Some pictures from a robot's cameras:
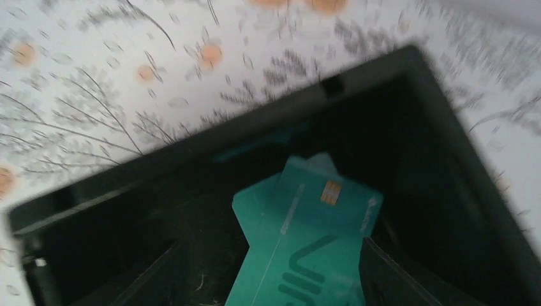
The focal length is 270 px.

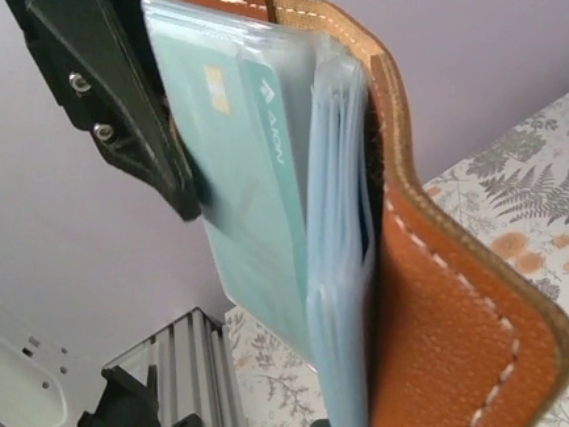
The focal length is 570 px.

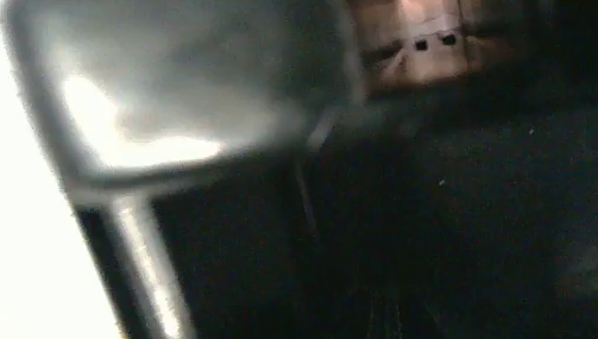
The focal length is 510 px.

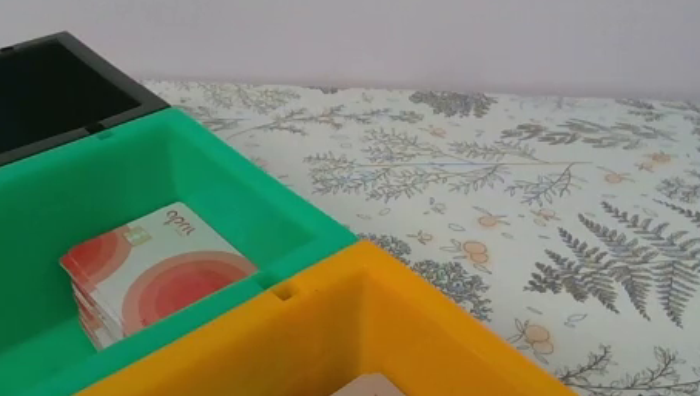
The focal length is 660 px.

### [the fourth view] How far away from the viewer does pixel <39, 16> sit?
18.6in.

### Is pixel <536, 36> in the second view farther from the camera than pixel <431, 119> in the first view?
Yes.

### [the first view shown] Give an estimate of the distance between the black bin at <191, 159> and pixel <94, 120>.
4.6in.

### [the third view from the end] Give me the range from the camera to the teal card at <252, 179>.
5.4in.

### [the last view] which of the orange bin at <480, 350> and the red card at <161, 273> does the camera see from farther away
The red card.

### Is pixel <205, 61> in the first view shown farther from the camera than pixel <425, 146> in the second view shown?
No.

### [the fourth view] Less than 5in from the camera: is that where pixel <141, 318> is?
No.

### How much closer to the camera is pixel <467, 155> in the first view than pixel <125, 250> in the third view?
1.5in.

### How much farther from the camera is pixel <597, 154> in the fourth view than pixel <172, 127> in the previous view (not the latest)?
11.7in.

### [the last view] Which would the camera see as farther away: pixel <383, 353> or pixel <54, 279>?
Pixel <54, 279>.

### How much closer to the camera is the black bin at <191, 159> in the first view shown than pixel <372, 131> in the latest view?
13.5in.

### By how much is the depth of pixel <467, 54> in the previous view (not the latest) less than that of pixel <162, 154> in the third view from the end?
2.4in.

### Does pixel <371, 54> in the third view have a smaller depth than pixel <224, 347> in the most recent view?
Yes.

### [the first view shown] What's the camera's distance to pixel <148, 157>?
3.3in.

